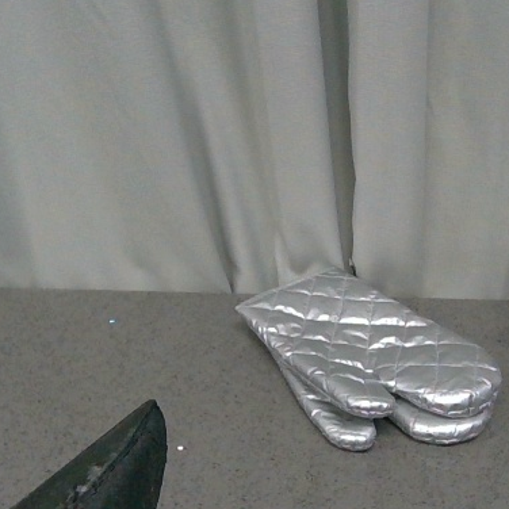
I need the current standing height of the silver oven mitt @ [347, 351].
about 4.8 centimetres

